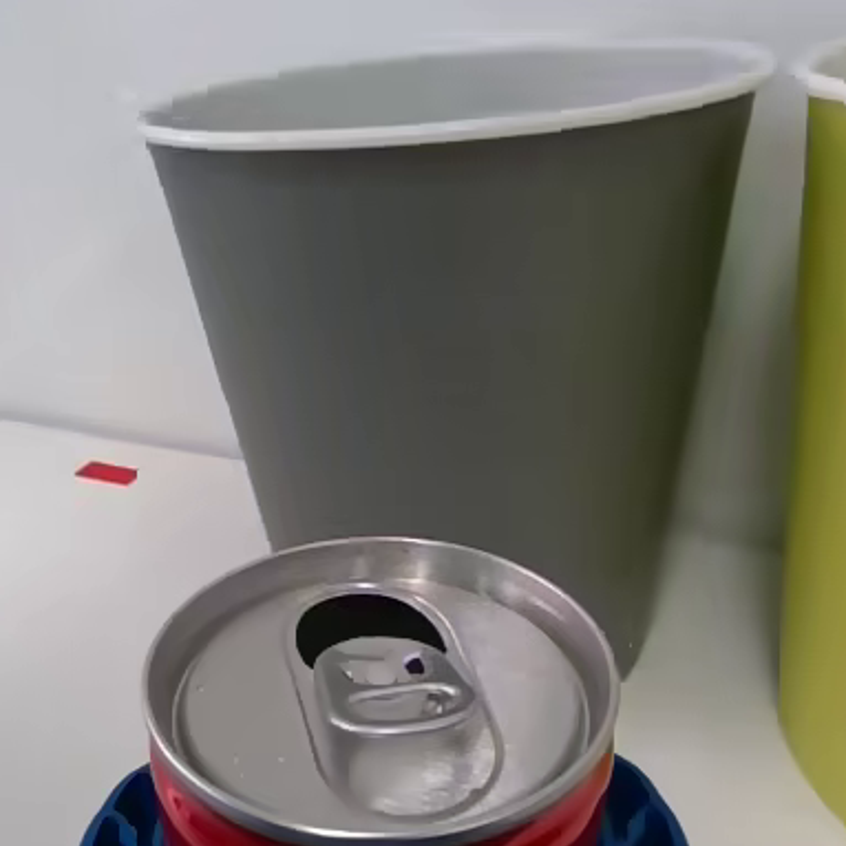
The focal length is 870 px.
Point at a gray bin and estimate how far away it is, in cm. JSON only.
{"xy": [517, 305], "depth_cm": 22.9}
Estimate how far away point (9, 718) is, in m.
0.37
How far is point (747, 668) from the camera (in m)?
0.36
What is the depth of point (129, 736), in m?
0.36
